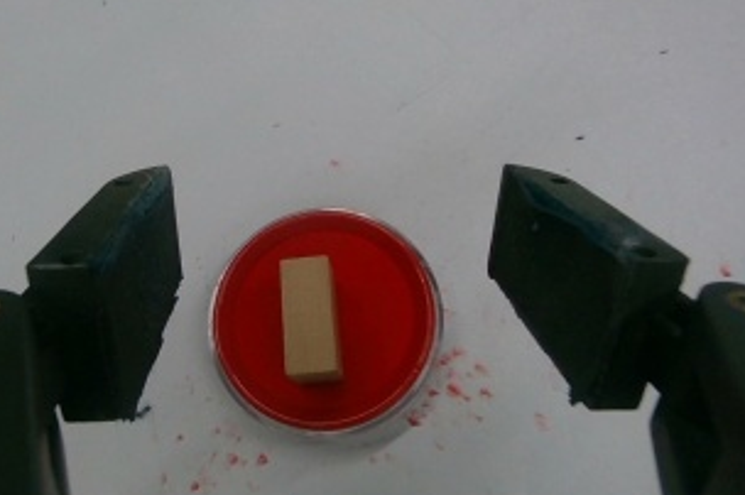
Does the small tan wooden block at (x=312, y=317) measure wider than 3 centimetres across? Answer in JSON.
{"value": false}
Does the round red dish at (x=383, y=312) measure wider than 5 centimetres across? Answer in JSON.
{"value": true}
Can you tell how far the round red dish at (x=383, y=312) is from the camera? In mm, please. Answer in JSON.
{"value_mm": 182}
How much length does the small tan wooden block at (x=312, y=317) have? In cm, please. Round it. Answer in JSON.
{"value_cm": 4}
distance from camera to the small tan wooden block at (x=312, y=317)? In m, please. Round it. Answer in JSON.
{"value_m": 0.17}
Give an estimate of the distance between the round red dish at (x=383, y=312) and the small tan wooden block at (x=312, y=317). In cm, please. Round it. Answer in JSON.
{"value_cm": 3}
